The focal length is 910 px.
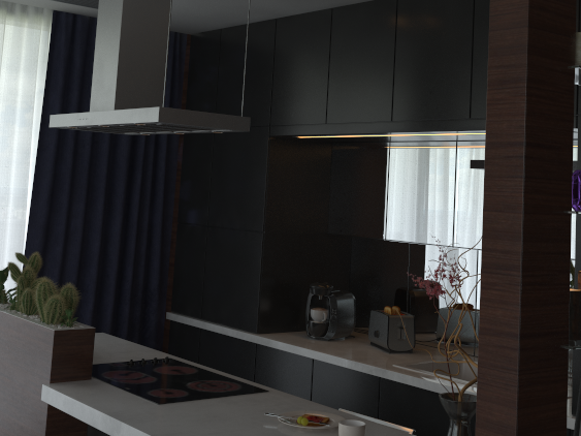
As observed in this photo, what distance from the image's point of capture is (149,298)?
5948 millimetres

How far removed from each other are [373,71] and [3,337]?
2.11 meters

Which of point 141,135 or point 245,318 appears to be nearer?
point 245,318

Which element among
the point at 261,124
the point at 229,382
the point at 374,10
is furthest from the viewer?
the point at 261,124

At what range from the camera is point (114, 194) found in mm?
5727

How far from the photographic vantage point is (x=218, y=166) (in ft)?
18.4

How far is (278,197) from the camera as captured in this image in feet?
17.3

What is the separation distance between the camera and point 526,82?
6.33 feet

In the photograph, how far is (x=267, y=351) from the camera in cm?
514

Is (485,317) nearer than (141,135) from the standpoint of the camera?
Yes

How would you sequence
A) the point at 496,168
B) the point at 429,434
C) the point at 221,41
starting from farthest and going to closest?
the point at 221,41 > the point at 429,434 > the point at 496,168

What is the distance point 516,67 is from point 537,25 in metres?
0.11

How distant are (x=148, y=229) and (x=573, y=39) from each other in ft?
13.7

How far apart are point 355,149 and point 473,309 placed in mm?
1144

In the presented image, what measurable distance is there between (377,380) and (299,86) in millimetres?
1615

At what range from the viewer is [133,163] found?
5.82 meters

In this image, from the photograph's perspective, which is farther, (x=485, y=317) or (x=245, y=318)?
(x=245, y=318)

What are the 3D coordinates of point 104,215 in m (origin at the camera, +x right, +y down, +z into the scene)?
(-1.15, -0.02, 5.75)

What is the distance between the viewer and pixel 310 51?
4.92 meters

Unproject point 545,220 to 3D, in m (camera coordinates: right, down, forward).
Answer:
(0.55, 0.01, 1.99)

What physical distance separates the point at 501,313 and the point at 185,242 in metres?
4.03

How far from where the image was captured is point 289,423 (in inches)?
127

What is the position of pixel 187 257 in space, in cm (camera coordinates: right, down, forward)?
(-64, 24, 583)
